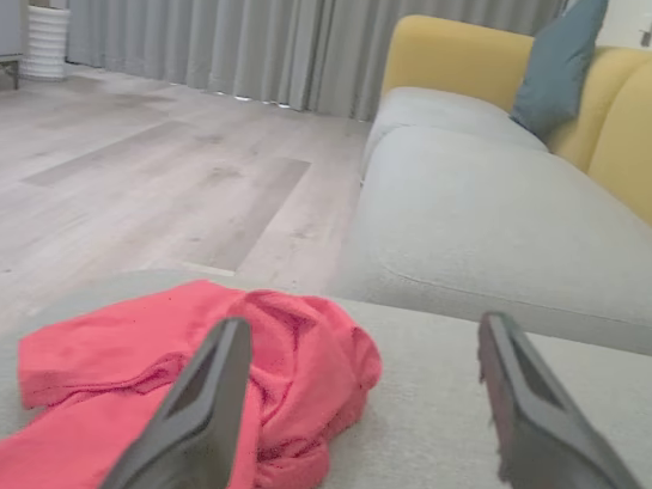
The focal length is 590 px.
More than 200 centimeters between the camera and the spot at (248, 97)? Yes
please estimate depth for the garment at pixel (97, 364)
Report lengths in centimeters. A rough figure will do. 32 centimeters
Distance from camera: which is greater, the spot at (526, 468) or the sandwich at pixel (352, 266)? I don't see the sandwich anywhere in the frame.
Range to the spot at (235, 24), in centimeters? A rough figure will do. 372 centimeters
